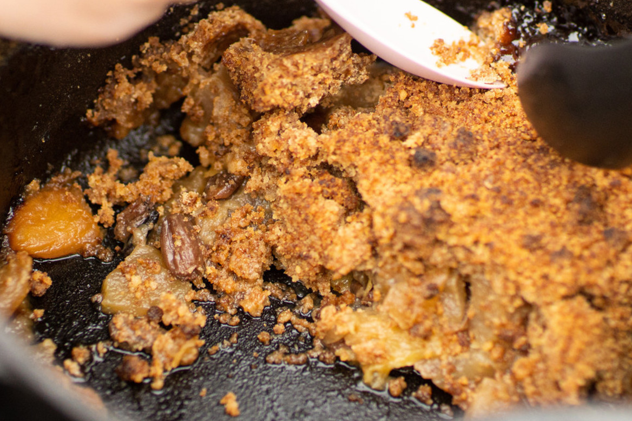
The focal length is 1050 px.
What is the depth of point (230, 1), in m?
0.402
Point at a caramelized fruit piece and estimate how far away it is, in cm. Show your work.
Pixel: (54, 224)
Endpoints: (6, 227), (98, 226)
Apparent span = sqrt((98 - 6)^2 + (227 - 226)^2) = 92 px
Real span ≈ 3.2 cm
Distance from the camera = focal length * real span / apparent span = 1050 * 3.2 / 92 = 36.5 cm
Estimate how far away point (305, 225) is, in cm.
34.3
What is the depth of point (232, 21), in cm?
38.5
